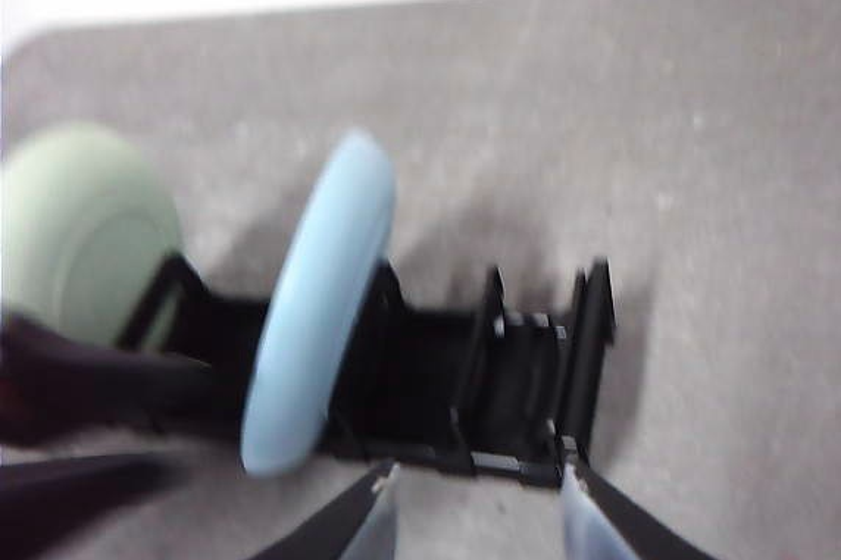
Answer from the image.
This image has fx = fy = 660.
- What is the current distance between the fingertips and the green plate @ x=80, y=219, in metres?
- 0.377 metres
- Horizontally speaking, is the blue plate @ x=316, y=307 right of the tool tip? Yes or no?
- No
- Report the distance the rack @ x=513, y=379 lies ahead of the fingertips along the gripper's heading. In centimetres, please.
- 27.8 centimetres
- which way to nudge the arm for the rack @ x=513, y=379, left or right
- Right
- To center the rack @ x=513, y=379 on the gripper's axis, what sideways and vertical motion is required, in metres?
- Right by 0.021 metres, down by 0.102 metres
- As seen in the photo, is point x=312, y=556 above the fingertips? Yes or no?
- No
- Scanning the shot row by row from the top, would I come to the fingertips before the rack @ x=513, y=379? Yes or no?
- No
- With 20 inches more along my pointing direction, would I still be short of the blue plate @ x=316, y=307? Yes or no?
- No
